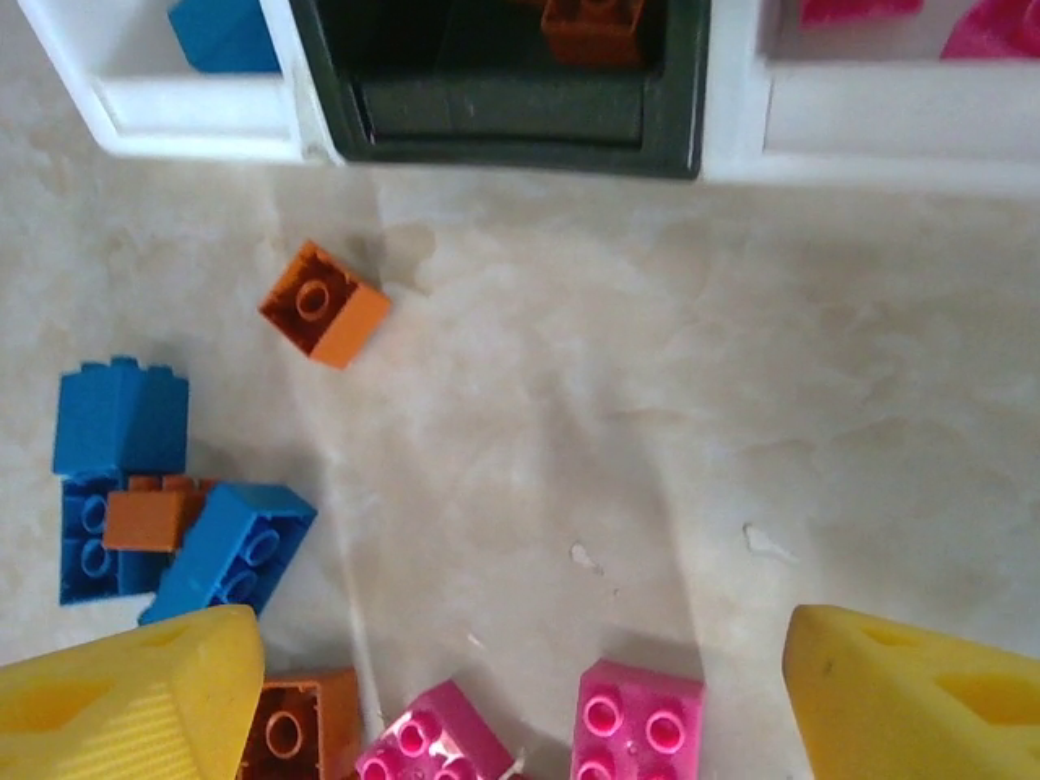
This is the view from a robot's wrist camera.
- Tap the orange-brown lego at (319, 304) on its side farthest from the pink brick at (637, 722). Does it scoot right or left as the camera sees it?
= right
- Putting the pink brick at (637, 722) and the blue lego at (244, 540) in a lunchbox without changing their sideways order in the image, on which side does the blue lego at (244, 540) end up: left or right?
= left
- Treating the image as a 2D array with row 0 at the bottom, is the blue lego at (244, 540) in a higher-numbered row than the pink brick at (637, 722)?
= yes
